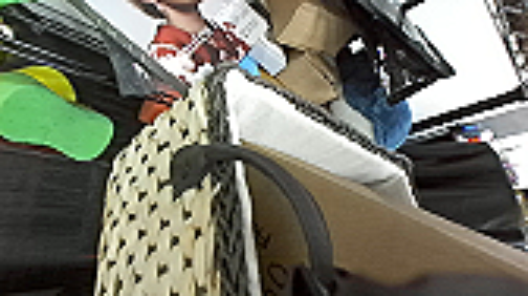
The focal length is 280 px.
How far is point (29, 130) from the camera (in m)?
0.524
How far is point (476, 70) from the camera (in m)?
1.134
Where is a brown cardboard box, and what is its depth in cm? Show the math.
Pixel: (312, 26)
Edge pixels: (272, 18), (352, 33)
Span in the image = sqrt((352 - 272)^2 + (33 - 18)^2) = 81 px
Physical span ≈ 15.3 cm
Depth = focal length * physical span / span in the image = 280 * 15.3 / 81 = 52.9 cm
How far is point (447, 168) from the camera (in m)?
1.330
